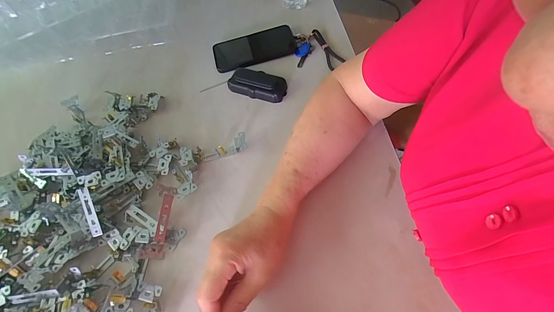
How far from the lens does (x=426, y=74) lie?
0.917 feet

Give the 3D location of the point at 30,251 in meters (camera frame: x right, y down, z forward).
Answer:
(-0.339, 0.131, 0.354)

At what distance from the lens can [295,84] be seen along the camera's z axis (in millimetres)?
481

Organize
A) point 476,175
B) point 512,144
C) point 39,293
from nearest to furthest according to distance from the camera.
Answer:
1. point 512,144
2. point 476,175
3. point 39,293

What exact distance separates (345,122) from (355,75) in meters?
0.066

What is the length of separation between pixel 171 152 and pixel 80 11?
27.7cm

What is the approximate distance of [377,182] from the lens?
37.8cm

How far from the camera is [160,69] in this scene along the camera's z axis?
1.651 feet

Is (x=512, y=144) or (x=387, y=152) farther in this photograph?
(x=387, y=152)

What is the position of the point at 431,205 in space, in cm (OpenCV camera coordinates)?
(15.1, 4.8, 25.1)

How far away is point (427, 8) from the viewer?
0.872 ft

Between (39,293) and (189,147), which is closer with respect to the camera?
(39,293)

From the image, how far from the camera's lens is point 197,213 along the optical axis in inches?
15.13

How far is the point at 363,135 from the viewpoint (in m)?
0.399

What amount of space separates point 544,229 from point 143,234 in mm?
408

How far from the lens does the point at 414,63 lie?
0.283 meters

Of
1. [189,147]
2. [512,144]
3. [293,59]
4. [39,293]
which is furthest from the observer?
[293,59]

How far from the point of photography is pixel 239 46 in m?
0.569

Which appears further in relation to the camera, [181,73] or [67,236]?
[181,73]

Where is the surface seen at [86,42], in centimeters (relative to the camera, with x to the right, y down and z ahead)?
(-33.7, -20.2, 45.7)

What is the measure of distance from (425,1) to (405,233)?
27.7cm

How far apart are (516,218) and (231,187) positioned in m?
0.322

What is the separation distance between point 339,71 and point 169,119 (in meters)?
0.302
